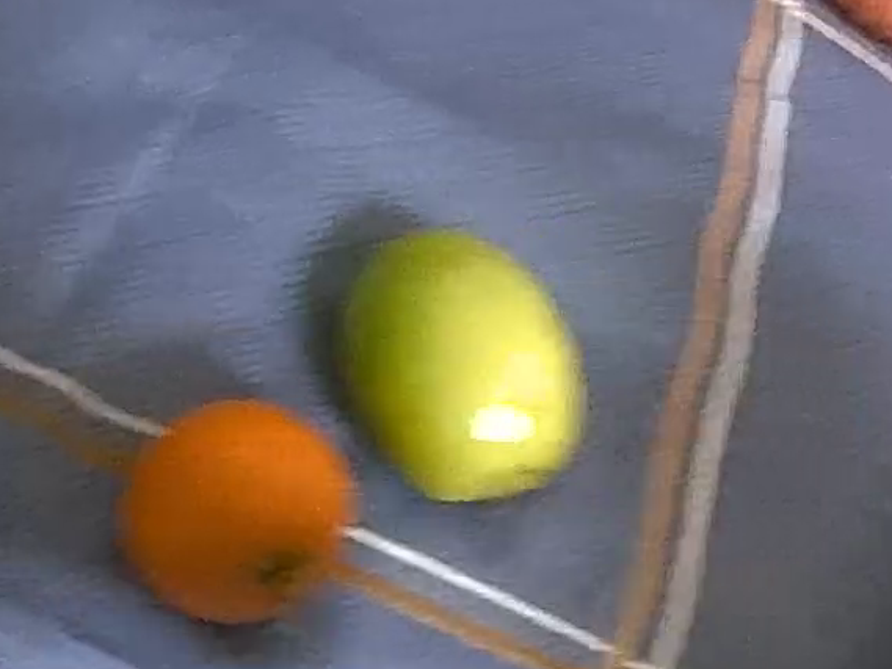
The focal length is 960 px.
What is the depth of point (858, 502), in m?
0.216
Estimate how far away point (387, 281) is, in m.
0.165
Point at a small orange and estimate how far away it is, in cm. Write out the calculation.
Location: (235, 509)
Opposite edges: (155, 593), (317, 431)
Span in the image = √((317 - 155)² + (593 - 431)²) = 229 px
True span ≈ 3.6 cm
Distance = focal length · true span / span in the image = 960 · 3.6 / 229 = 15.1 cm
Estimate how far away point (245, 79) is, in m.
0.198
